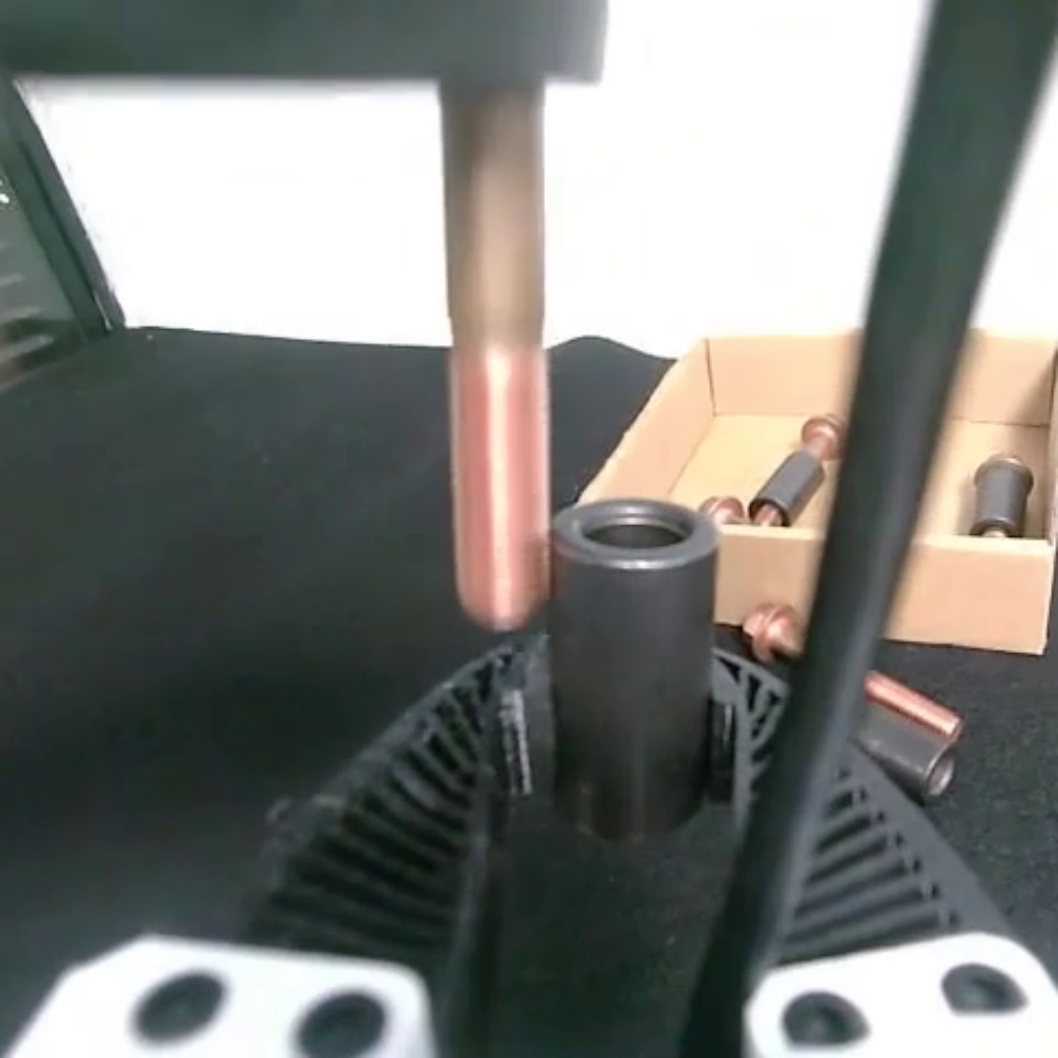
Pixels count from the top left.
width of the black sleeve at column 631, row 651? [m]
0.018
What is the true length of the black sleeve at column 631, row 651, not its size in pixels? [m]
0.041
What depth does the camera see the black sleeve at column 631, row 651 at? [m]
0.107
